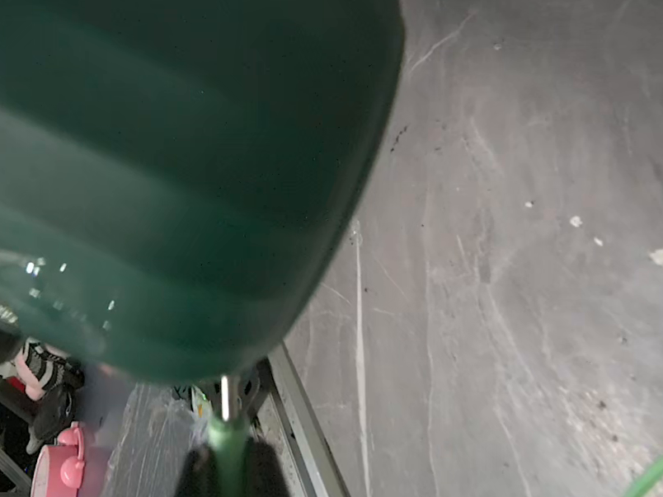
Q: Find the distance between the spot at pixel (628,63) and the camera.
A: 23.2 cm
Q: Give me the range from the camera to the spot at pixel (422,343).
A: 29.6 cm
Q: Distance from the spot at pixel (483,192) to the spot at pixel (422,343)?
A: 7.5 cm
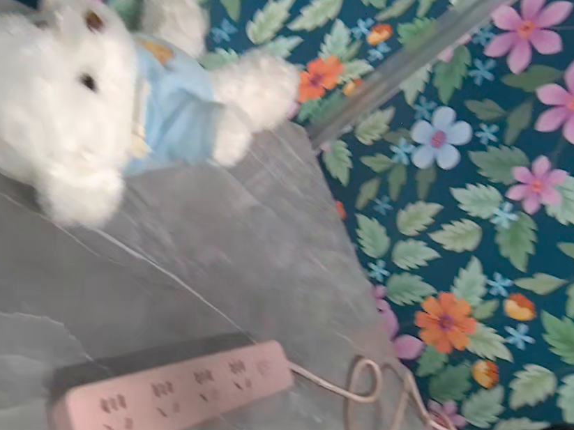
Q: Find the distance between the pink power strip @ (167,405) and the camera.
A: 30.3 cm
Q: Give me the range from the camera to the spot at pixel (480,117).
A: 74.6 cm
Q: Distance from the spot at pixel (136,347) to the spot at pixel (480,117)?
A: 60.7 cm
